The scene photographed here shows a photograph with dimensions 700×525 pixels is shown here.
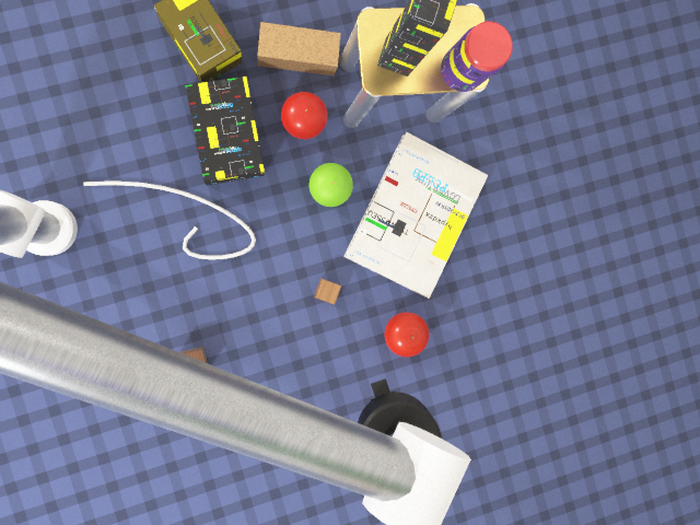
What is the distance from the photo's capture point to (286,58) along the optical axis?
1066 mm

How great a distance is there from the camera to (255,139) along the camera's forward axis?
105.7 centimetres

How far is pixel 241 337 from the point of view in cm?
111.9

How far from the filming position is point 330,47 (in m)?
1.077

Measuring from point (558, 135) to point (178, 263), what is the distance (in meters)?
0.695

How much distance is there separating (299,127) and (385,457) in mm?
674

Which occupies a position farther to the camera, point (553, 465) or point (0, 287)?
point (553, 465)

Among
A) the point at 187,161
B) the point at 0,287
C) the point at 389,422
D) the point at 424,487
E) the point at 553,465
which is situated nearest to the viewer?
the point at 0,287

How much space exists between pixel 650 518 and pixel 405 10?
1.006 m

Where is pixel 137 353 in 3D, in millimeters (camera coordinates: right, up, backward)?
(-133, -57, -420)

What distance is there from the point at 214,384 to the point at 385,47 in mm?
579

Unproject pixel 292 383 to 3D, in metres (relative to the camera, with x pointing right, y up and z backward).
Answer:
(-0.097, -0.203, -1.132)

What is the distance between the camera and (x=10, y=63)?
106.2 centimetres

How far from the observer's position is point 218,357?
1114mm

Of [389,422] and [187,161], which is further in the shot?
[187,161]

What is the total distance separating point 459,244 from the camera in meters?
1.171

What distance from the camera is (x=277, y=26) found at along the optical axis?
1.064 metres

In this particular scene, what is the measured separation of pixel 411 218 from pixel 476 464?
0.447 meters

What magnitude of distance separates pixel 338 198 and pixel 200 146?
0.755 ft

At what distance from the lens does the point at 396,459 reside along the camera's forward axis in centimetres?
51.5

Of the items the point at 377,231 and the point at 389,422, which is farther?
the point at 377,231

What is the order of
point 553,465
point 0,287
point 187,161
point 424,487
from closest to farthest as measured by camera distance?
point 0,287
point 424,487
point 187,161
point 553,465

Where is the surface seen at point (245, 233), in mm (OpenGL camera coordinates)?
(-174, 48, -1118)
